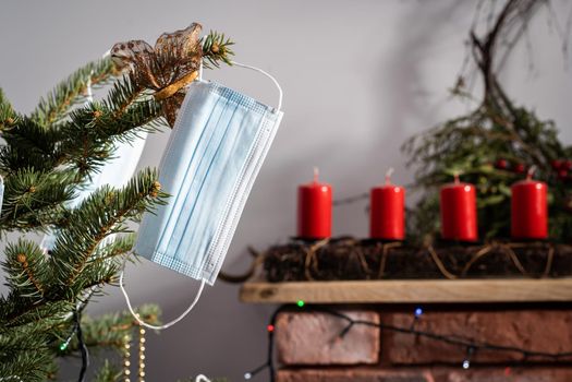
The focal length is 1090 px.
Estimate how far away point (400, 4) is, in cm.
181.3
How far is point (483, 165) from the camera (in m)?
1.60
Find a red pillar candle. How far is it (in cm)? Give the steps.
Location: (314, 210)
Endpoints: (314, 238), (315, 168)
Apparent size = √((315 − 314)² + (238 − 168)²) = 70 px
Physical size ≈ 9.8 cm
Distance from the camera = focal length × physical size / apparent size = 1090 × 9.8 / 70 = 152.6 cm
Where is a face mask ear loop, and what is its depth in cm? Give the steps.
Location: (157, 326)
Endpoints: (125, 299), (191, 310)
Apparent size = √((191 − 125)² + (310 − 299)²) = 67 px
Physical size ≈ 6.9 cm
Distance from the camera = focal length × physical size / apparent size = 1090 × 6.9 / 67 = 112.3 cm
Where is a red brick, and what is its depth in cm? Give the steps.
Location: (326, 338)
Endpoints: (276, 337), (378, 341)
Apparent size = √((378 − 276)² + (341 − 337)²) = 102 px
Physical size ≈ 13.7 cm
Distance from the camera = focal length × physical size / apparent size = 1090 × 13.7 / 102 = 146.4 cm
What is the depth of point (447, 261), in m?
1.45
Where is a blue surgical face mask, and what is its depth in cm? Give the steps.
Location: (207, 178)
Endpoints: (153, 326), (246, 67)
Apparent size = √((246 − 153)² + (326 − 67)²) = 275 px
Physical size ≈ 26.5 cm
Distance from the camera = focal length × physical size / apparent size = 1090 × 26.5 / 275 = 105.0 cm
